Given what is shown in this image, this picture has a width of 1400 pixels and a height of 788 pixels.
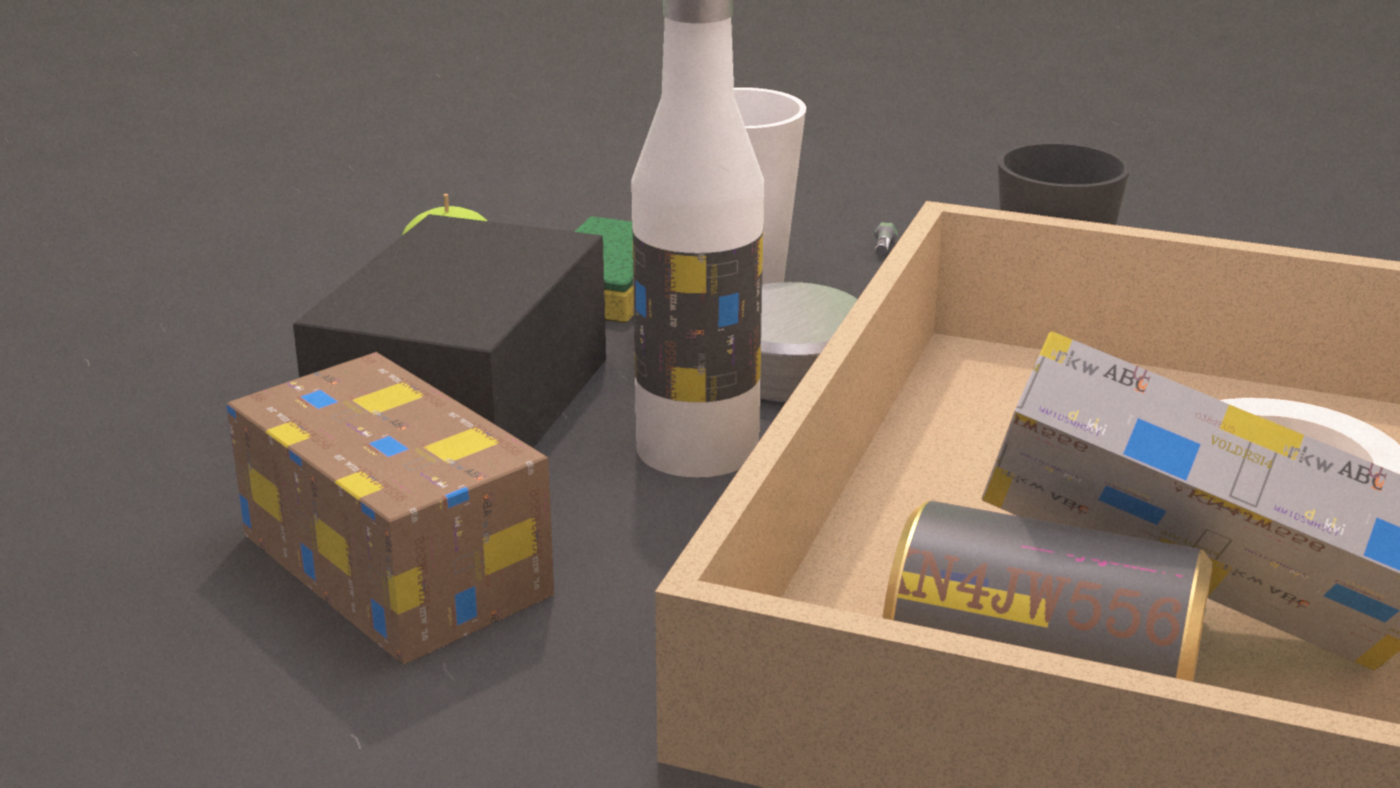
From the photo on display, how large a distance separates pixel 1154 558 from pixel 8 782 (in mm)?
420

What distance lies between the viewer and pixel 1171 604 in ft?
1.976

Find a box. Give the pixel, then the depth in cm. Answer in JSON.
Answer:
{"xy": [474, 317], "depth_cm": 80.8}

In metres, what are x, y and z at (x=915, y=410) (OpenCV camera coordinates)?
(0.109, 0.008, 0.875)

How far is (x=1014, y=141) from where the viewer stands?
4.099 ft

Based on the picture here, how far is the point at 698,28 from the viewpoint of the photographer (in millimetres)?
738

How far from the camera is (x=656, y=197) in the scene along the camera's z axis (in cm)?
76.3

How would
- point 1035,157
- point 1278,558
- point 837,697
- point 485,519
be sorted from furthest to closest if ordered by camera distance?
point 1035,157, point 485,519, point 1278,558, point 837,697

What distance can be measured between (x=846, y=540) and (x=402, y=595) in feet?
0.666

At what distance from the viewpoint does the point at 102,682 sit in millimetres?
679

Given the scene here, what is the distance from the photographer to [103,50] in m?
1.451

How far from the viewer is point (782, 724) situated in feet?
1.997

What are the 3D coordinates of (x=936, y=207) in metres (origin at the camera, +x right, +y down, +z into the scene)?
(0.127, -0.100, 0.928)

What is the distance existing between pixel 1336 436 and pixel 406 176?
64.7 cm

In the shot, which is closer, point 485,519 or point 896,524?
point 485,519

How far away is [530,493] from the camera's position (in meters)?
0.702

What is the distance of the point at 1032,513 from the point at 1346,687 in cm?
13.7

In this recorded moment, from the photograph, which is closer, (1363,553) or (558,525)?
(1363,553)
